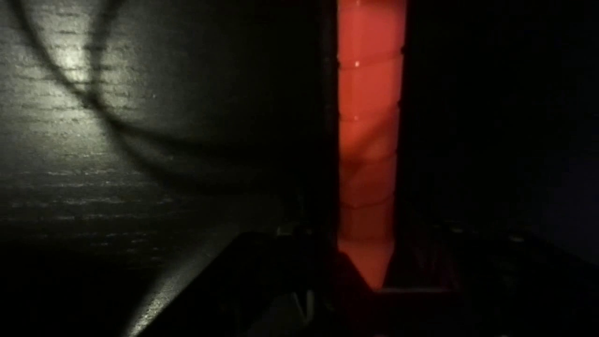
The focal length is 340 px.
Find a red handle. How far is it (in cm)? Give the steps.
Position in the image: (369, 107)
Edge pixels: (339, 145), (397, 145)
Apparent size = 397 - 339 = 58 px
Actual size ~ 2.4 cm
Depth = focal length * actual size / apparent size = 340 * 2.4 / 58 = 14.1 cm
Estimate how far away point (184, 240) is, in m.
0.171
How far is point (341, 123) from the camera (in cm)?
13.9
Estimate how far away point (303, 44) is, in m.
0.141
